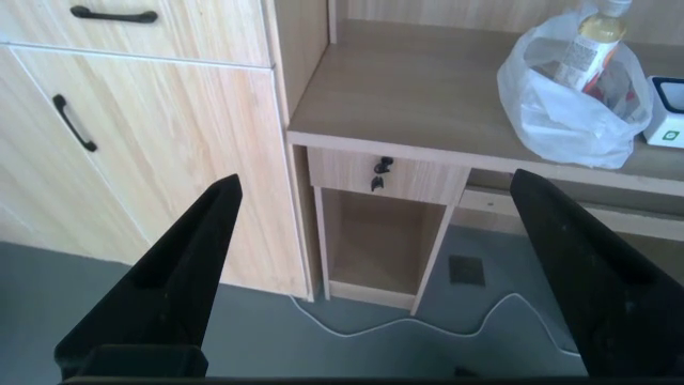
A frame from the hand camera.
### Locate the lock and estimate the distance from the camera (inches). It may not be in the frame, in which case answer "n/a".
<376, 174>, 24.6 inches

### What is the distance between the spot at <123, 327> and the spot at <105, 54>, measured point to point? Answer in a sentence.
It comes to 23.8 inches.

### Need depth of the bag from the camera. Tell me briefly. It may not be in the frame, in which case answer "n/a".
Depth: 18.8 inches.

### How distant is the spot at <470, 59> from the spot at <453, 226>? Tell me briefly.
Around 25.6 inches, point to point.

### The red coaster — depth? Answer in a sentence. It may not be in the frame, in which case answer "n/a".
n/a

